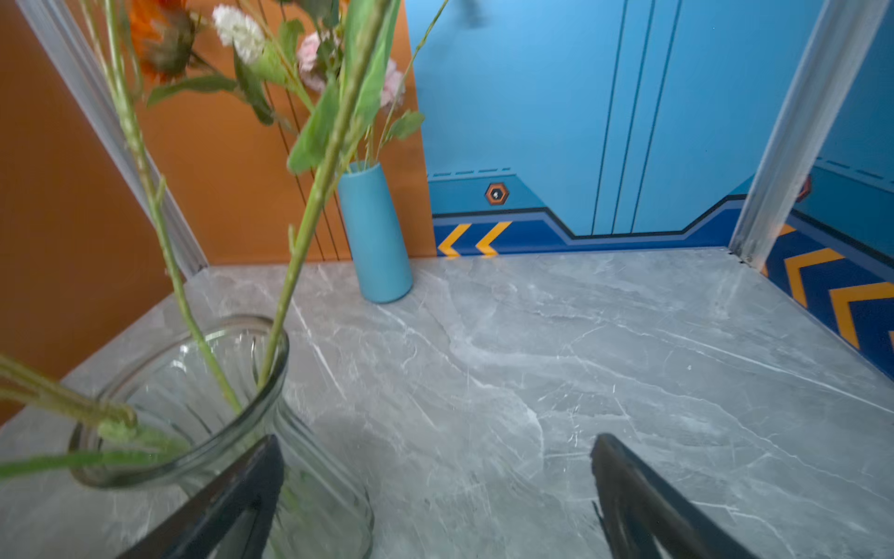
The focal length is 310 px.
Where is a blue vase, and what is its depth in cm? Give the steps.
Pixel: (368, 208)
Edge pixels: (359, 172), (391, 301)
Apparent span = √((391 − 359)² + (301 − 172)²) = 133 px
Real span ≈ 20.8 cm
Depth = focal length × real span ÷ apparent span = 310 × 20.8 ÷ 133 = 48.5 cm
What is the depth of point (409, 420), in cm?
37.0
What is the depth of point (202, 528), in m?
0.06
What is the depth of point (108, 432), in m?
0.15
